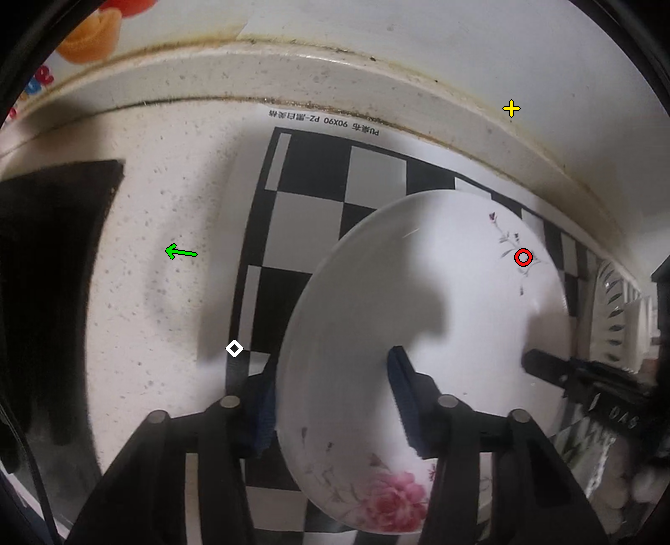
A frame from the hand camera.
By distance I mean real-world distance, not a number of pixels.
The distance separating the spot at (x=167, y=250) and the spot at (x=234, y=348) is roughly 8 centimetres.
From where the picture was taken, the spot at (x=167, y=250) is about 14 centimetres away.
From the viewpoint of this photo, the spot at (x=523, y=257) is 14 centimetres away.
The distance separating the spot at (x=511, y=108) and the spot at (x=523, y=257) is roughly 15 centimetres.
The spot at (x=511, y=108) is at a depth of 15 centimetres.
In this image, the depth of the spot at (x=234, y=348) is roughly 14 centimetres.
